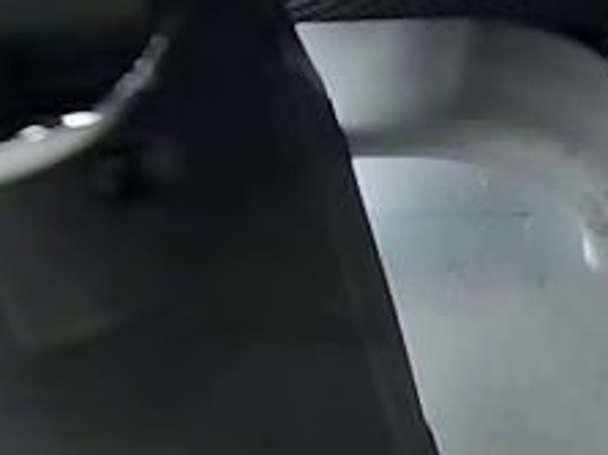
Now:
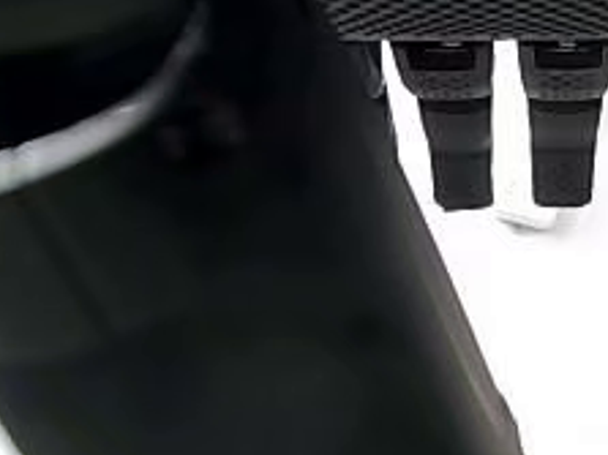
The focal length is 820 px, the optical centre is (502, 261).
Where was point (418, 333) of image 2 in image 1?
on the gripper
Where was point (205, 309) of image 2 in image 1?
on the gripper
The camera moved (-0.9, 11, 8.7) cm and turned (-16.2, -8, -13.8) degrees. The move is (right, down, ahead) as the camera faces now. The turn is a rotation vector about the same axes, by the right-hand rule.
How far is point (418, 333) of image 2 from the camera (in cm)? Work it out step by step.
In image 1: it moves with the camera, so can't triangulate
Depth ≈ 6.1 cm
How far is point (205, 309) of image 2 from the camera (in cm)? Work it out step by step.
In image 1: it moves with the camera, so can't triangulate
Depth ≈ 5.4 cm
